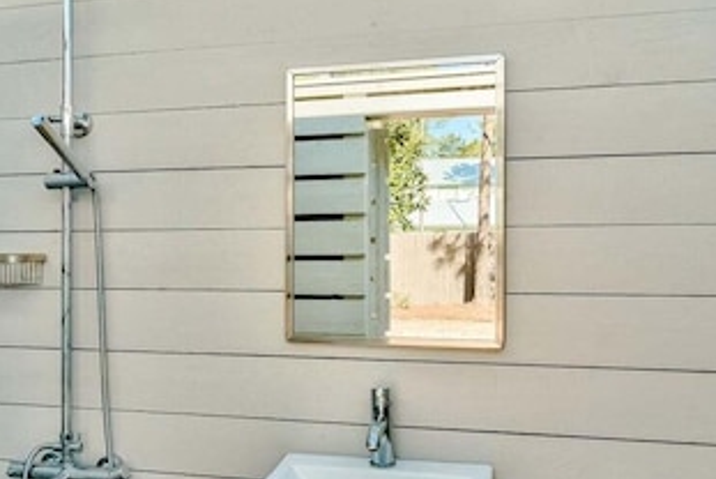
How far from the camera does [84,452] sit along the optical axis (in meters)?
1.68

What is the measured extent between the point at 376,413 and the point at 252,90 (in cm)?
75

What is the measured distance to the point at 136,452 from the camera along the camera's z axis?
166cm

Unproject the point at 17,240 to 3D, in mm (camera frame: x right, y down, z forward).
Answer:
(-829, 3, 1731)

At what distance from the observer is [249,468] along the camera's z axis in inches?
63.6

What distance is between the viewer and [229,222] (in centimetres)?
165

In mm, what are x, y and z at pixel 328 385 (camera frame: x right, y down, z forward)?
(-69, 317, 1603)

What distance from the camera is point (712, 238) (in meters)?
1.50

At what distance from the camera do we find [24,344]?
1715mm

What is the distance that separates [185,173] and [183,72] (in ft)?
0.76

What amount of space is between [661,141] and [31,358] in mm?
1458

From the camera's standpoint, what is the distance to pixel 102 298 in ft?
5.44

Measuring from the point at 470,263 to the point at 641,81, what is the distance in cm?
48

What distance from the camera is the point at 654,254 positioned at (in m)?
1.52

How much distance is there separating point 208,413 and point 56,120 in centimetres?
77

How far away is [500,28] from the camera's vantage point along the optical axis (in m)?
1.58

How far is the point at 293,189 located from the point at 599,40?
2.23 ft

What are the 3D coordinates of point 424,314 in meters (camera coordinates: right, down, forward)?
(0.13, 0.16, 1.57)
